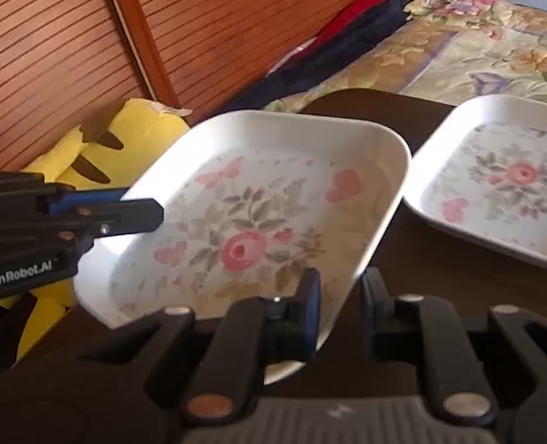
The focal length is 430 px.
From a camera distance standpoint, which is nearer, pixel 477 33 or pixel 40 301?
pixel 40 301

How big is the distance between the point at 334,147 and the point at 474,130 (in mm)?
161

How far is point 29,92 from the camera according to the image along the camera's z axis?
63.2cm

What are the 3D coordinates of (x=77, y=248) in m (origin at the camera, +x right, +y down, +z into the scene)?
(-0.082, 0.013, 0.169)

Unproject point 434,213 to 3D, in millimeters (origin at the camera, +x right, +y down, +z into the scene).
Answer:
(98, -4, 256)

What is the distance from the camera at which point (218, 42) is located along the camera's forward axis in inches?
32.11

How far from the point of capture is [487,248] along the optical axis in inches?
8.88

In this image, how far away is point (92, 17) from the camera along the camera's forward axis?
0.66 meters

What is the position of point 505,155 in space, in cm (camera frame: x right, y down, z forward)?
(15.8, -4.4, 26.7)

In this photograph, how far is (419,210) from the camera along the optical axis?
0.24 m

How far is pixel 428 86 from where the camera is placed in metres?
0.79

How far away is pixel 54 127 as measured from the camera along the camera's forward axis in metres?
0.69

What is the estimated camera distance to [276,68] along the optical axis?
926 millimetres

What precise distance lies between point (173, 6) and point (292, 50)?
32.8cm

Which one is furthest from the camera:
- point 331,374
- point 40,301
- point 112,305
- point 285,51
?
point 285,51

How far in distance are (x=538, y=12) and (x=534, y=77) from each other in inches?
15.83

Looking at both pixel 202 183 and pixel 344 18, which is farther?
pixel 344 18

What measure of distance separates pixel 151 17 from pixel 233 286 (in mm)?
688

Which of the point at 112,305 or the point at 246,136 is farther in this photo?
the point at 246,136

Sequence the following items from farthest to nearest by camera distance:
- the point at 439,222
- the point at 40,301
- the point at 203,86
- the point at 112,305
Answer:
the point at 203,86 > the point at 40,301 > the point at 439,222 > the point at 112,305

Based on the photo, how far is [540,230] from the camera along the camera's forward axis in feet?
0.71

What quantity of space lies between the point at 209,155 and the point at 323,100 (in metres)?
0.21

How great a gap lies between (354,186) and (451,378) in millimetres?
124
